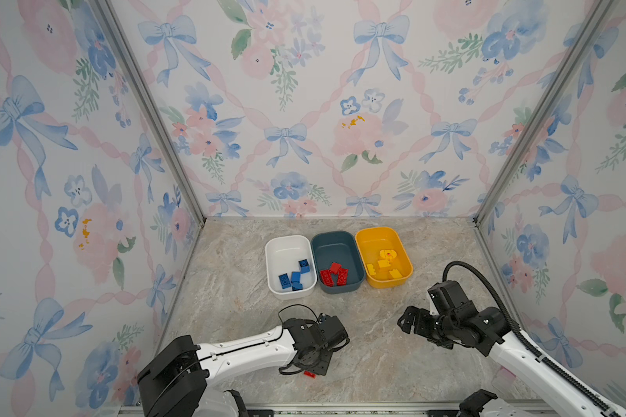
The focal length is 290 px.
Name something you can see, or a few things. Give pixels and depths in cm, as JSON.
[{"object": "yellow lego duck piece", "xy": [386, 256], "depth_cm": 107.0}, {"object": "yellow plastic container", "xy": [386, 262], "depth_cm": 105.2}]
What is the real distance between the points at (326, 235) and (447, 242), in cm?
49.1
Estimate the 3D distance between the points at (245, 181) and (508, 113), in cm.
92.9
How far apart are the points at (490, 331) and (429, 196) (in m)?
0.761
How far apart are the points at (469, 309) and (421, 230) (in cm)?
64.4
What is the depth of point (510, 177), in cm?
106.7
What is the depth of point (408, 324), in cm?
72.0
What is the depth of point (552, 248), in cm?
89.1
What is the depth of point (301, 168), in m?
1.077
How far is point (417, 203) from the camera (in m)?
1.214
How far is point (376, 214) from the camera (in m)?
1.262
